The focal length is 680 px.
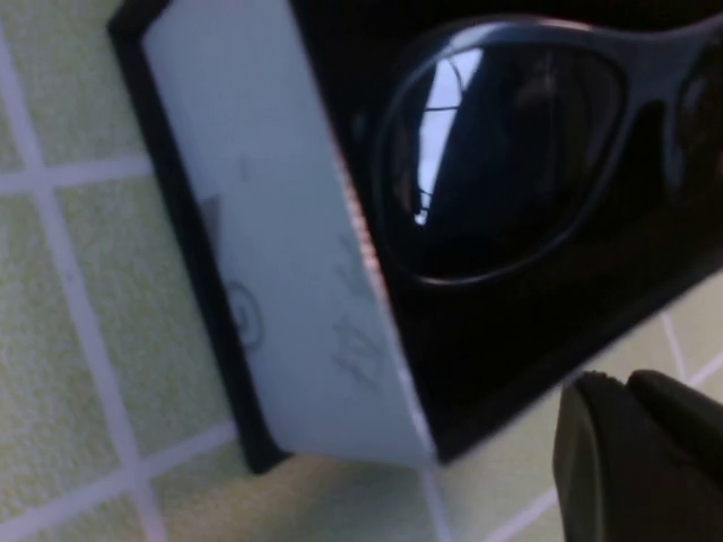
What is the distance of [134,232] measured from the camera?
10.4 centimetres

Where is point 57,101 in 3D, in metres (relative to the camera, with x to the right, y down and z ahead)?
(-0.044, -0.026, 0.101)

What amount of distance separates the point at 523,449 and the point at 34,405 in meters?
0.099

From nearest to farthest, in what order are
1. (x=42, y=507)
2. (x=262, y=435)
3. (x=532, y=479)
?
(x=42, y=507) → (x=262, y=435) → (x=532, y=479)

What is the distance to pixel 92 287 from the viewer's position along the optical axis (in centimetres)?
9.9

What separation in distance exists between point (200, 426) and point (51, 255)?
0.033 metres

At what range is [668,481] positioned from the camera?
6.9 centimetres

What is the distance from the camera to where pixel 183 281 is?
0.352 ft

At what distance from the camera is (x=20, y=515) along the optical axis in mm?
90

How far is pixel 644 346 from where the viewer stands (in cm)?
17.7

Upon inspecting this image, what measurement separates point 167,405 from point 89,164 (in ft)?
0.124

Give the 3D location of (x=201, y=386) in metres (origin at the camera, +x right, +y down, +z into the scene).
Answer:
(-0.024, 0.017, 0.107)

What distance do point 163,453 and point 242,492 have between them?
0.59 inches

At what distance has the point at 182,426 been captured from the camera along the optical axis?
0.104m

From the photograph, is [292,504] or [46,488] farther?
[292,504]

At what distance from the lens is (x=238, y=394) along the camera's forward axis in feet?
0.360

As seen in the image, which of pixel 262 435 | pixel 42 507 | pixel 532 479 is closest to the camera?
pixel 42 507

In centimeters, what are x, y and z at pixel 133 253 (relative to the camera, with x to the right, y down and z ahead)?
(-3.4, -0.4, 10.3)

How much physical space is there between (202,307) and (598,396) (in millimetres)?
61

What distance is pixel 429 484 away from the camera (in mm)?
132

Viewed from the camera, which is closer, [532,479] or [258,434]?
[258,434]

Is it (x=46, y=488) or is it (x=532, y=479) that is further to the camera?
(x=532, y=479)
